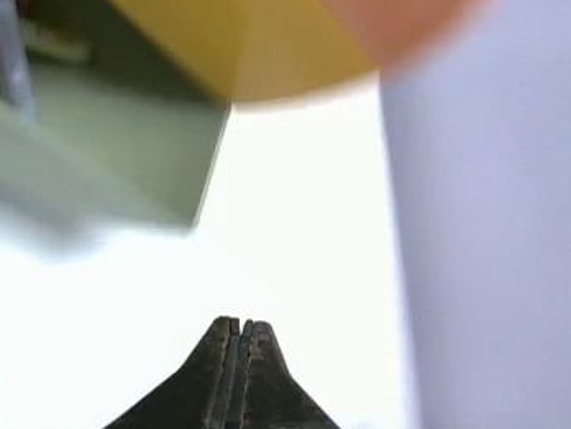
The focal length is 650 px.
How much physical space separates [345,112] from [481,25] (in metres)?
0.168

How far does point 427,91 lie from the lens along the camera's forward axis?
0.682 metres

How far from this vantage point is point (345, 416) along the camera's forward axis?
1.856 feet

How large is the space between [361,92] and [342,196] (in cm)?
11.2

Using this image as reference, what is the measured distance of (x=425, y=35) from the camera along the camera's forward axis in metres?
0.250

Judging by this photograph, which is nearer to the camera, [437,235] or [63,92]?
[63,92]

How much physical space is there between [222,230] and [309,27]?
0.220 metres

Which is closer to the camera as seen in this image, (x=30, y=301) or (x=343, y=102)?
(x=30, y=301)

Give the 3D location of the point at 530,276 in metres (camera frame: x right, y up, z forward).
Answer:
(0.244, -0.063, 0.645)

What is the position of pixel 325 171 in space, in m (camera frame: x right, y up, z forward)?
(0.035, 0.036, 0.568)

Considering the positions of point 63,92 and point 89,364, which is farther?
point 89,364

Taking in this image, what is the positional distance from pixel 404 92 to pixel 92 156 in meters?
0.444

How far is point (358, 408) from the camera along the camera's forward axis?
1.921 ft

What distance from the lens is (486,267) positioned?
669 mm

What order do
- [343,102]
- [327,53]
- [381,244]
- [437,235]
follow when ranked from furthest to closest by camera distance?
[437,235], [381,244], [343,102], [327,53]

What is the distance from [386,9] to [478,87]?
1.452 ft

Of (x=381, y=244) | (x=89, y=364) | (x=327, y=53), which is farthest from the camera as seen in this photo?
(x=381, y=244)

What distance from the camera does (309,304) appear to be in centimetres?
53.2

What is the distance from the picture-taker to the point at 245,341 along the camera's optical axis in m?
0.123

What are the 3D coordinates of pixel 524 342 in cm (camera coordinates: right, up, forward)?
(24.4, -13.1, 65.6)

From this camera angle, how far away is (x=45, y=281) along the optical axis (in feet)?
1.099

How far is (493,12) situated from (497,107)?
90 millimetres

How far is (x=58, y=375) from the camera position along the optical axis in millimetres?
336
